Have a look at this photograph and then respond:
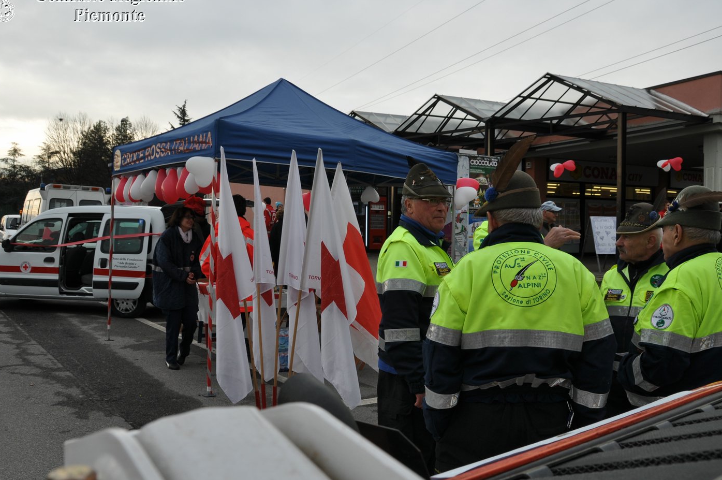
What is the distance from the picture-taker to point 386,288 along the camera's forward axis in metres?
3.28

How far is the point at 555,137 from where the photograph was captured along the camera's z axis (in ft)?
67.7

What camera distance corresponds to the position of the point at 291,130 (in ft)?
21.2

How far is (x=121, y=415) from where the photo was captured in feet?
17.4

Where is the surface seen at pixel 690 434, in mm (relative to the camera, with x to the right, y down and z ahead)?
(733, 433, 1263)

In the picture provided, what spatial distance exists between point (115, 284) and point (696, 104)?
1602cm

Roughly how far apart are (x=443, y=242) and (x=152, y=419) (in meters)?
3.11

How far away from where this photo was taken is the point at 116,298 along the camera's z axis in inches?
417

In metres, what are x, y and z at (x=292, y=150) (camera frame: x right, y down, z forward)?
(-0.68, -0.88, 5.80)

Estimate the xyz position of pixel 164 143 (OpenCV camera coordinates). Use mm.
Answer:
(-2322, -1141, 7006)

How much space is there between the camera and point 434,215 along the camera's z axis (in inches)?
141

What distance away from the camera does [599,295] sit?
7.93 feet

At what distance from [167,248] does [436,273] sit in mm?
4598

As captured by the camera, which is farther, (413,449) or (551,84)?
(551,84)

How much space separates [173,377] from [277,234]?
4004 millimetres

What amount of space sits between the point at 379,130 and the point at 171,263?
129 inches

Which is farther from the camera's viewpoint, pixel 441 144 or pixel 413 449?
pixel 441 144

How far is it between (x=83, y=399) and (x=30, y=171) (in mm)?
54676

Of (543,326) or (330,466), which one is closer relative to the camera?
(330,466)

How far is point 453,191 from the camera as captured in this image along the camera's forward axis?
872cm

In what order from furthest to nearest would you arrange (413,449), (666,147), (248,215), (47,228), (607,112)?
(248,215) > (666,147) > (607,112) > (47,228) > (413,449)

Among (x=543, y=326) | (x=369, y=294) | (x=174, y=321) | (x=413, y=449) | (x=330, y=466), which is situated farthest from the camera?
(x=174, y=321)

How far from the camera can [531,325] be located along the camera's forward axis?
89.9 inches
